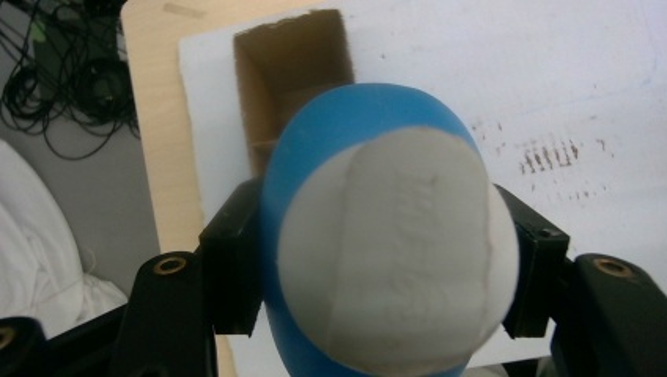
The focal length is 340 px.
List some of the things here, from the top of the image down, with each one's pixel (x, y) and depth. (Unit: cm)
brown cardboard box: [283, 65], 37.3 cm
black cable: [90, 85], 119.1 cm
white cloth: [43, 278], 120.3 cm

